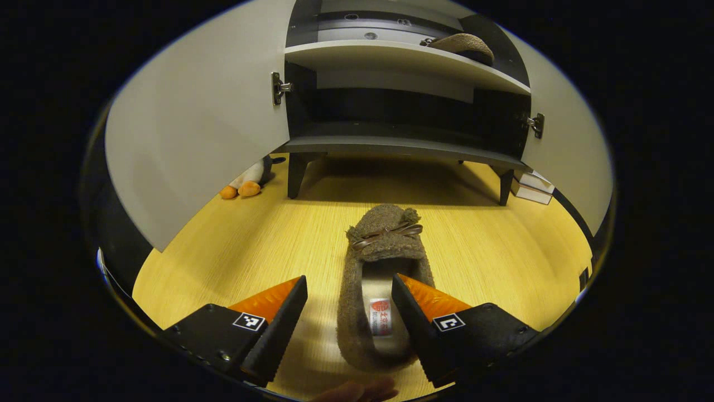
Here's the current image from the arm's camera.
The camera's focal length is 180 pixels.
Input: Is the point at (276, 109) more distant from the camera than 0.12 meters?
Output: Yep
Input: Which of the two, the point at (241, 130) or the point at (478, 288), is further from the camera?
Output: The point at (478, 288)
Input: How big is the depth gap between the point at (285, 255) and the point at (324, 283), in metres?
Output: Around 0.036 meters
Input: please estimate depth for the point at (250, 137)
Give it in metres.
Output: Around 0.169 meters
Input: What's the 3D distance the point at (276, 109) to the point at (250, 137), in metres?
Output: Around 0.073 meters
